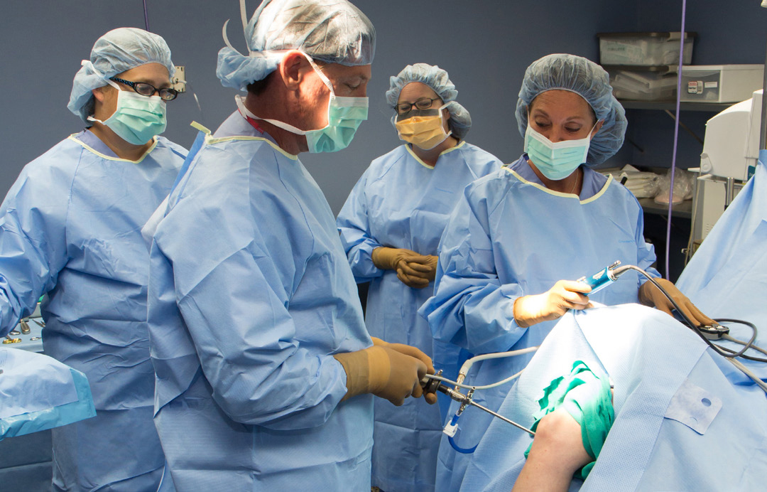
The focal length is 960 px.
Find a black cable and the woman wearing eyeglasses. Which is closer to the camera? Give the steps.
Black cable: pixel (695, 326), depth ≈ 190.3 cm
Woman wearing eyeglasses: pixel (408, 253), depth ≈ 263.7 cm
Compare the depths: 190.3 < 263.7
Closer to the camera: black cable
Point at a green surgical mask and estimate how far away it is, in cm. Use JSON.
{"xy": [336, 119], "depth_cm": 168.7}
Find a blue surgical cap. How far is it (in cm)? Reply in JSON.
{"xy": [581, 86], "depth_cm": 208.5}
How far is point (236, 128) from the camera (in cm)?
169.1
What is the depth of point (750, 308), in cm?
199.5
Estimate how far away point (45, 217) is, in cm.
218.2
